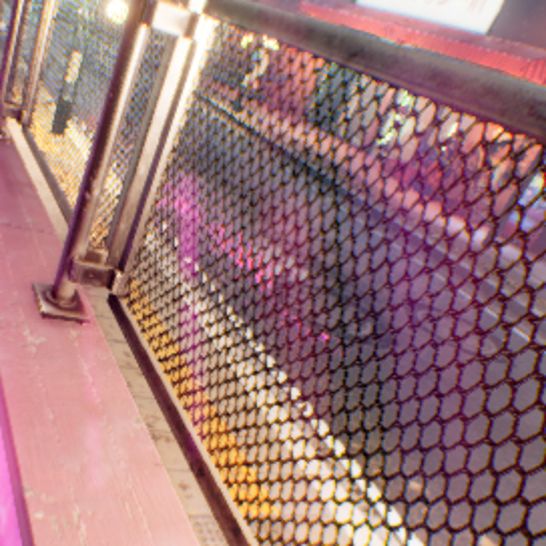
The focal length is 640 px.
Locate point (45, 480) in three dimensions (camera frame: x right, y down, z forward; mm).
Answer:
(-620, 567, 1612)

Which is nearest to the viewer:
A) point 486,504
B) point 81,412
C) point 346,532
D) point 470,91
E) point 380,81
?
point 470,91

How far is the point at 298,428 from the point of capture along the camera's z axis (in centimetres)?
494

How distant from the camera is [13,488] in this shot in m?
1.56

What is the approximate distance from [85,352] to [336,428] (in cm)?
328

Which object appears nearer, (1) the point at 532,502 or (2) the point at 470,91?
(1) the point at 532,502

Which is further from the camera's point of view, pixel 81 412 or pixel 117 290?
pixel 117 290

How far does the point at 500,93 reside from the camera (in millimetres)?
1212

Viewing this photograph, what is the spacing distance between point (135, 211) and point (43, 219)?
1.02 metres

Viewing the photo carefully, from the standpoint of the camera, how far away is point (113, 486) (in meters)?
1.71

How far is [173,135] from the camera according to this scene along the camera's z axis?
2.32 metres

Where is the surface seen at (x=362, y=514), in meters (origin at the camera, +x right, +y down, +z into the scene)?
(0.56, 1.60, 4.26)

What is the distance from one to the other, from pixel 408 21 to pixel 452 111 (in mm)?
20606

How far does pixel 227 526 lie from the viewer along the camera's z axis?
1.60m

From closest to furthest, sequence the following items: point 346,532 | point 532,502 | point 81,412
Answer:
point 532,502
point 81,412
point 346,532

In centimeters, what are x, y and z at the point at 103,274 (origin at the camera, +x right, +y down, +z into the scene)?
(-68, 1, 248)

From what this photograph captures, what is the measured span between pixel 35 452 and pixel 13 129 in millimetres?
8235

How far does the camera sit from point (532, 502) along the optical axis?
104 centimetres

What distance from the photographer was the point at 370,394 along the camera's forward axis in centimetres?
608

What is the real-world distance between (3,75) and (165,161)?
2633 millimetres

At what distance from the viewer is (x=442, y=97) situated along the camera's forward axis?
1.31 metres

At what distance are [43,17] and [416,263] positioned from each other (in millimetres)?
8381
